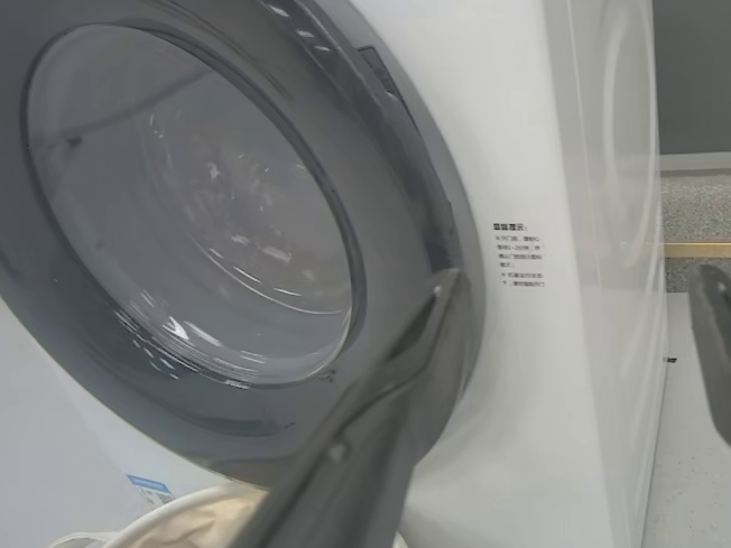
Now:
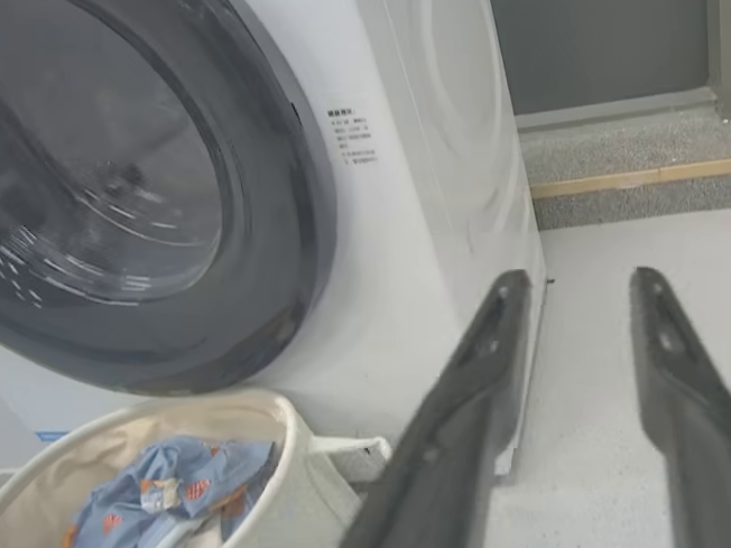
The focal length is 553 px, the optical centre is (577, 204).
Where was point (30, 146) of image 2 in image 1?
[150, 199]
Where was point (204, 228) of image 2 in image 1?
[325, 318]
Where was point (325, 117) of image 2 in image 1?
[488, 224]
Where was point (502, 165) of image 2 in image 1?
[650, 246]
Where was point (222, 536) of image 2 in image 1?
out of view
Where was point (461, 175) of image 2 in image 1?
[620, 280]
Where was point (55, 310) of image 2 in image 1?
[157, 378]
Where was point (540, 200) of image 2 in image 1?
[664, 259]
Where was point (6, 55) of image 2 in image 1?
[131, 104]
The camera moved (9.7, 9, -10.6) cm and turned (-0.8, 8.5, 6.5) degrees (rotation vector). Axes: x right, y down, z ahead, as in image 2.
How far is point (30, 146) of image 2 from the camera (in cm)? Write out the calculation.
Same point in image 1: (150, 199)
Lens distortion: too large to triangulate
Estimated depth ≈ 50.7 cm
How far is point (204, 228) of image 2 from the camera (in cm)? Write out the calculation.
Same point in image 1: (325, 318)
Lens distortion: small
Corrected for the turn = (325, 318) rotated by (0.8, -8.5, -6.5) degrees = (235, 354)
Disparity in y = 354 − 228 = 126 px
Pixels from centre = 354 − 204 = 150 px
Depth = (focal length × move down − pixels from centre × move ahead) ÷ disparity = (553 × 9 − 150 × (-10.6)) ÷ 126 = (4977 − (-1590)) ÷ 126 = 6567 ÷ 126 = 52.1 cm
